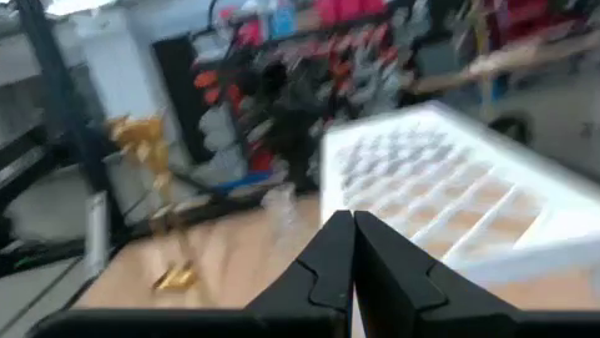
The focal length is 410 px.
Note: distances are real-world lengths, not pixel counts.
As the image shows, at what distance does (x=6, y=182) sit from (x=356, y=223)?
0.92 metres

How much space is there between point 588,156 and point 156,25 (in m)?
4.11

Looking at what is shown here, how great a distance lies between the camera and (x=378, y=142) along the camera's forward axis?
1.414 feet

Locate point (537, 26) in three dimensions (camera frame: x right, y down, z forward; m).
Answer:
(2.468, -1.481, 4.059)

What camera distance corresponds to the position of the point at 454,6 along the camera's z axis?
4.08 metres

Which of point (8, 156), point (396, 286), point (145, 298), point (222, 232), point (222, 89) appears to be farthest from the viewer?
point (222, 89)

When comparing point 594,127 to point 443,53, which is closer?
point 443,53

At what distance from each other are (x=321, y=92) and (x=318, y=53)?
1.73 meters

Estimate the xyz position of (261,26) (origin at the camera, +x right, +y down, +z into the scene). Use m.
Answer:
(-0.223, -0.822, 2.304)

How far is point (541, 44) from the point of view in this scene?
7.501 feet

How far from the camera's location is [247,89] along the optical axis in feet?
2.11

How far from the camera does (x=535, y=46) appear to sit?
2291mm

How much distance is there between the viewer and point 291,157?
2.508 ft

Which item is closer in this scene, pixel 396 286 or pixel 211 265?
pixel 396 286

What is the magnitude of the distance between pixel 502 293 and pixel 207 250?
43.2 centimetres

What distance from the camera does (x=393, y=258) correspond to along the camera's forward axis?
75mm

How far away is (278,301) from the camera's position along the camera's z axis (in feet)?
0.20

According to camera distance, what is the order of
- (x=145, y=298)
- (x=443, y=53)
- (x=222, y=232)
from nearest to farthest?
(x=145, y=298)
(x=222, y=232)
(x=443, y=53)

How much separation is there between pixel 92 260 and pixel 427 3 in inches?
165.33

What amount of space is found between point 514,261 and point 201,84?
272.5cm

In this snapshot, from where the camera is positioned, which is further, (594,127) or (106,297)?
(594,127)

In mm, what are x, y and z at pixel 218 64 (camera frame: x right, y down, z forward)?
(-521, -676, 2586)

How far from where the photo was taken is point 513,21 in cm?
404.6
